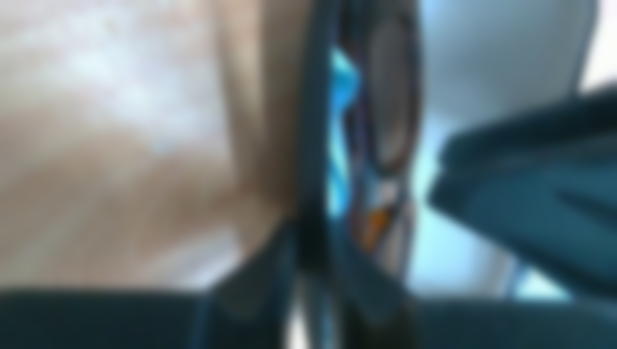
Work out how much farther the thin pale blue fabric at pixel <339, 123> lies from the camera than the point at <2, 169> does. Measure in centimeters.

approx. 3.3 centimetres

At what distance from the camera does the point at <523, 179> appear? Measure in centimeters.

approx. 10.8 centimetres

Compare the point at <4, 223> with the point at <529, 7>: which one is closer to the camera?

the point at <4, 223>

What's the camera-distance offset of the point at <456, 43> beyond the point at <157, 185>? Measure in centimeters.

approx. 2.5 centimetres

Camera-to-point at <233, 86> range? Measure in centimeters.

approx. 12.6 centimetres

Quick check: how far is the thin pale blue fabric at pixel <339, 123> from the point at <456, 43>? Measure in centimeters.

approx. 5.8 centimetres

